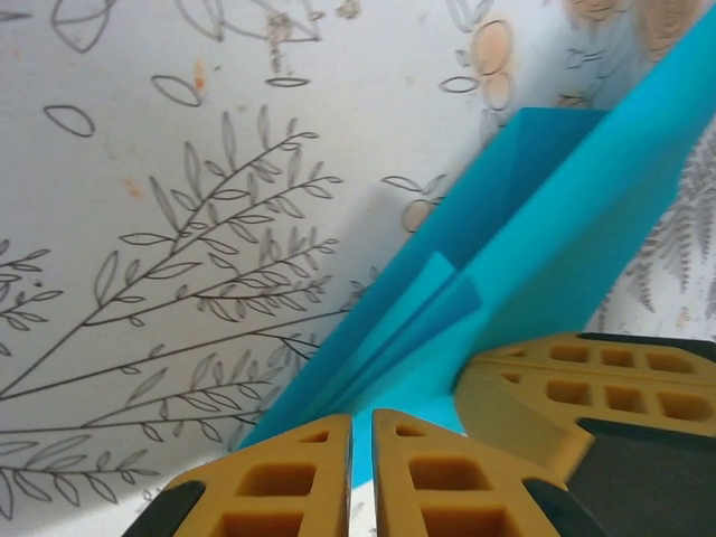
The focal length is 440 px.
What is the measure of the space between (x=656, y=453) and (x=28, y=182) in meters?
0.120

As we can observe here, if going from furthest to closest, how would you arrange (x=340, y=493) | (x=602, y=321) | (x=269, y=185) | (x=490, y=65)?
(x=602, y=321)
(x=490, y=65)
(x=269, y=185)
(x=340, y=493)

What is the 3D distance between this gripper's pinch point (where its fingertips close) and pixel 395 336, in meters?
0.023

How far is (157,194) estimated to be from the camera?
72mm

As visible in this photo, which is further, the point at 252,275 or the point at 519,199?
the point at 519,199

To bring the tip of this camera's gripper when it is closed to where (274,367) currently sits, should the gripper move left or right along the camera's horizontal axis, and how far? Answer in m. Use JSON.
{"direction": "left", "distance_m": 0.019}

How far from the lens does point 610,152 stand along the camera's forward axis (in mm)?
107

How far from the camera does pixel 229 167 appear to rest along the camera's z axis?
0.252ft

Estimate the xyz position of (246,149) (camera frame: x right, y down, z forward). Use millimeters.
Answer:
(-19, -21, 77)

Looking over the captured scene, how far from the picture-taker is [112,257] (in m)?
0.071

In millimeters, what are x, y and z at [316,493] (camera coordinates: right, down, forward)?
(-5, 31, 61)

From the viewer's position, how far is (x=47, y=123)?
6.1 centimetres

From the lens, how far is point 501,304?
11.9 centimetres

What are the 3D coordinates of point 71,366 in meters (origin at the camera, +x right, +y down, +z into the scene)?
(-0.047, 0.016, 0.073)

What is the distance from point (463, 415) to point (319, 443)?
62mm

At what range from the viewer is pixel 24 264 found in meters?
0.065

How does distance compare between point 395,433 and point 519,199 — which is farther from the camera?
point 519,199

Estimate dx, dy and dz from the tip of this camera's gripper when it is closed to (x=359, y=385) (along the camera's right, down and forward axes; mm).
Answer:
(0, -8, 9)

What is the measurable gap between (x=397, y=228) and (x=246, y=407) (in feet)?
0.170

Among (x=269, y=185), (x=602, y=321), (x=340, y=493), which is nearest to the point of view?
(x=340, y=493)

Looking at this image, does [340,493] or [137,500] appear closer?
[340,493]

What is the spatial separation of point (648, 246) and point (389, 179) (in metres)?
0.139

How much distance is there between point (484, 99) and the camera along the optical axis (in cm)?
10.5

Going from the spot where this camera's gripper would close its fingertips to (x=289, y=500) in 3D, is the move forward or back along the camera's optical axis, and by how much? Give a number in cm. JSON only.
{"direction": "back", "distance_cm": 3.4}

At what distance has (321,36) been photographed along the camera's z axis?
0.258 ft

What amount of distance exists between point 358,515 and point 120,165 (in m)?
0.112

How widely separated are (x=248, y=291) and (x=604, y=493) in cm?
8.6
